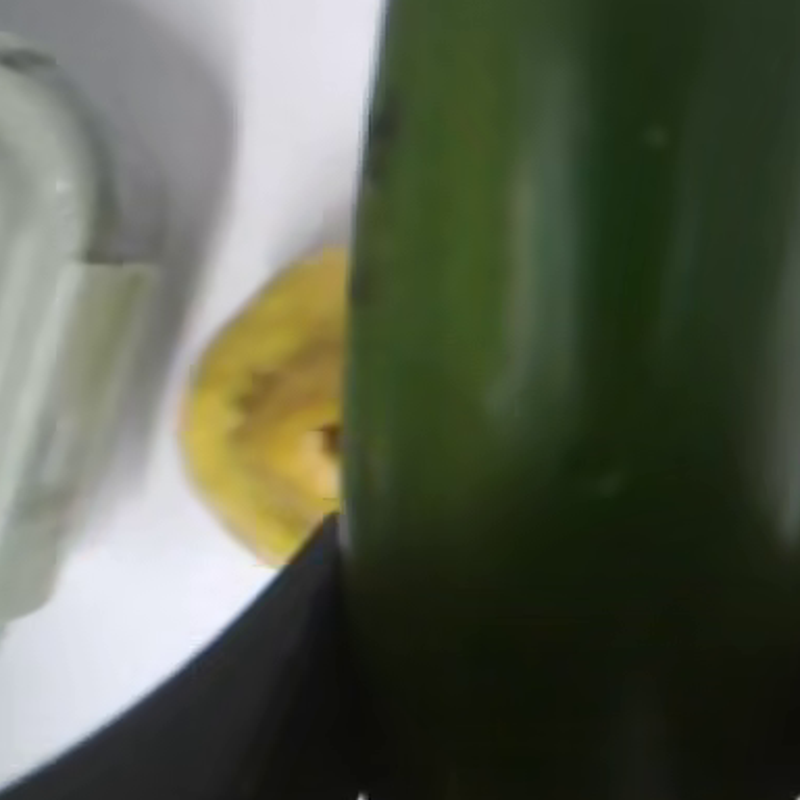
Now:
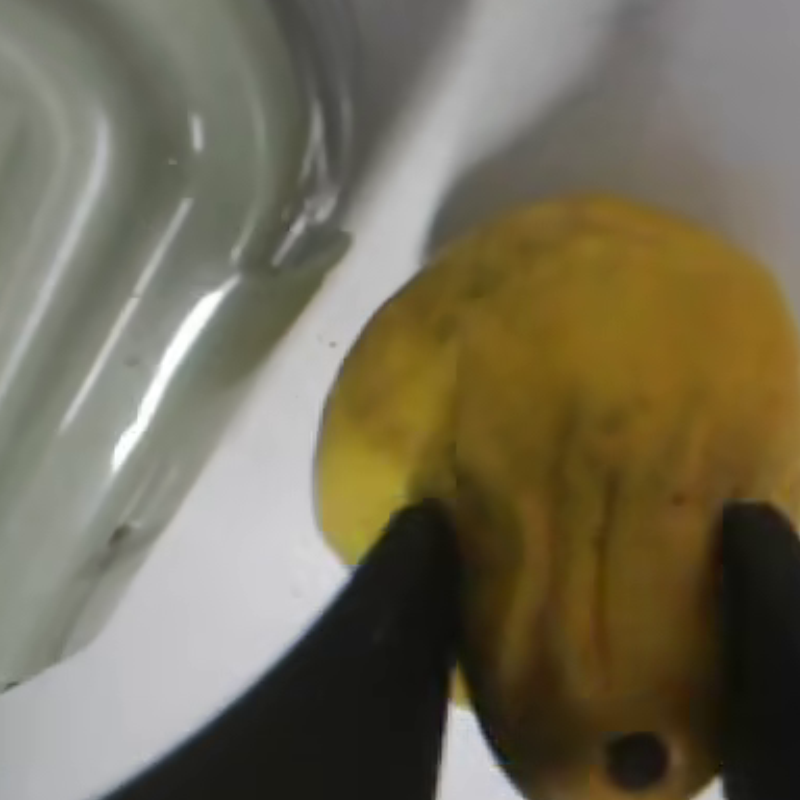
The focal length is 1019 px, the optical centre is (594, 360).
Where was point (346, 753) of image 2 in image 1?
on the gripper
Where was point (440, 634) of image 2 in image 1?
on the gripper
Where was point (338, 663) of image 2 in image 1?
on the gripper
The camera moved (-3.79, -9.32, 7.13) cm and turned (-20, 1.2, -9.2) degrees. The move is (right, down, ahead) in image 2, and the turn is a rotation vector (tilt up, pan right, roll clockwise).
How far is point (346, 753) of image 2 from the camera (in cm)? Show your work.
In image 1: it moves with the camera, so can't triangulate
Estimated depth ≈ 7.3 cm
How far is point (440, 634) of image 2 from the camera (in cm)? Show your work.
In image 1: it moves with the camera, so can't triangulate
Estimated depth ≈ 10.1 cm
